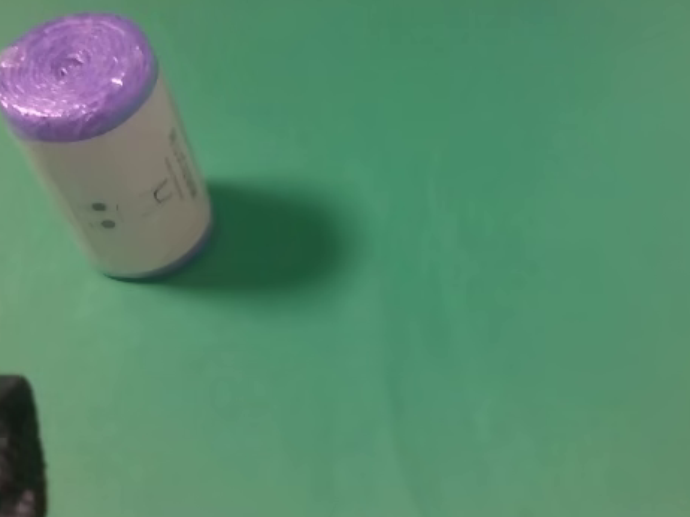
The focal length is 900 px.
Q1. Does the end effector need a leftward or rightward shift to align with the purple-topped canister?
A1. left

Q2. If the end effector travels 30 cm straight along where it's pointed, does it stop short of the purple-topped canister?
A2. No.

